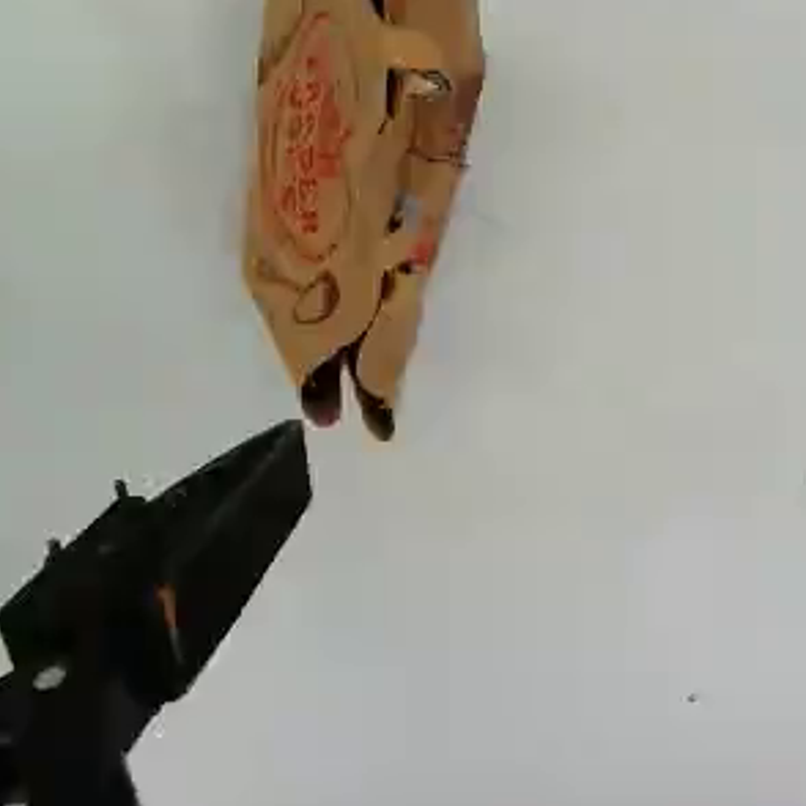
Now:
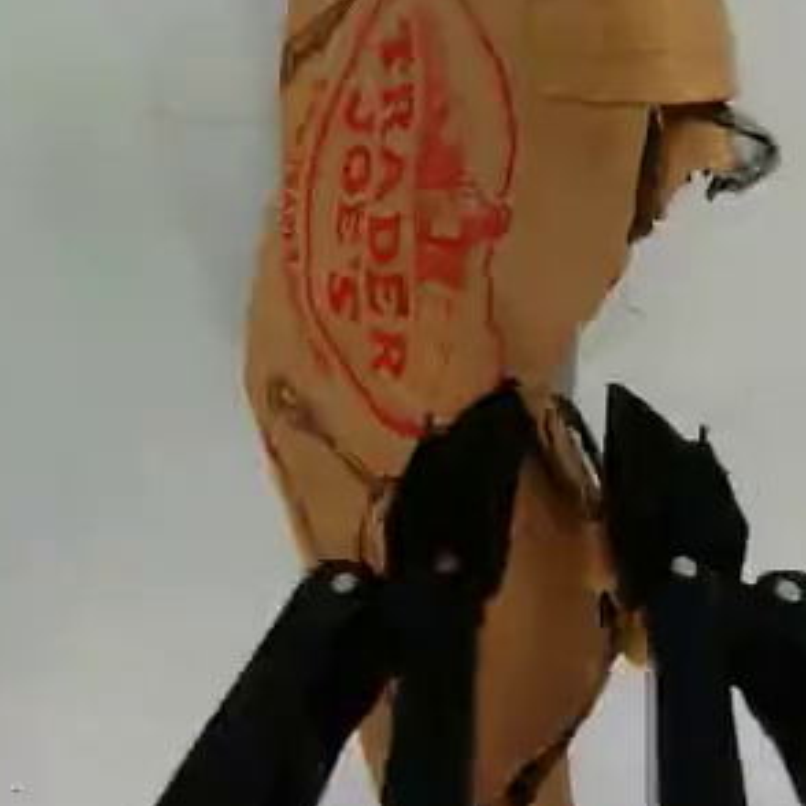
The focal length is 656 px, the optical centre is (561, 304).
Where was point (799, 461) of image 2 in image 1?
[627, 334]
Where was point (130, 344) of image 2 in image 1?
[165, 264]
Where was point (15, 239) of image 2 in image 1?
[89, 196]
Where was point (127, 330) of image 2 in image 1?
[163, 255]
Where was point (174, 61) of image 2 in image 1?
[192, 78]
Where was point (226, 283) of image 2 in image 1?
[228, 221]
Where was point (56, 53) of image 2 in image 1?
[117, 76]
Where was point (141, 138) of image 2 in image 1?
[171, 127]
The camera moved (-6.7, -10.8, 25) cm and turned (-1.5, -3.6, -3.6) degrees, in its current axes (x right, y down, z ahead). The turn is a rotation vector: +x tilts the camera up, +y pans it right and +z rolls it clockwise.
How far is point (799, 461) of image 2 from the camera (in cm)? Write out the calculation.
In image 1: (627, 334)
Lens distortion: small
Corrected for the turn = (627, 334) rotated by (1.5, 3.6, 3.6) degrees = (667, 322)
Parallax in y = 322 − 461 = -139 px
Pixels from centre = 322 − 304 = 18 px
Depth = (focal length × move down − pixels from centre × move ahead) ÷ parallax = (656 × (-10.8) − 18 × 25) ÷ (-139) = (-7084.8 − 450) ÷ (-139) = -7534.8 ÷ (-139) = 54.2 cm
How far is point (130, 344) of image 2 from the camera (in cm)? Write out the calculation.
In image 1: (165, 264)
Lens distortion: small
Corrected for the turn = (165, 264) rotated by (1.5, 3.6, 3.6) degrees = (222, 226)
Parallax in y = 226 − 344 = -118 px
Pixels from centre = 226 − 304 = -78 px
Depth = (focal length × move down − pixels from centre × move ahead) ÷ parallax = (656 × (-10.8) − (-78) × 25) ÷ (-118) = (-7084.8 − (-1950)) ÷ (-118) = -5134.8 ÷ (-118) = 43.5 cm
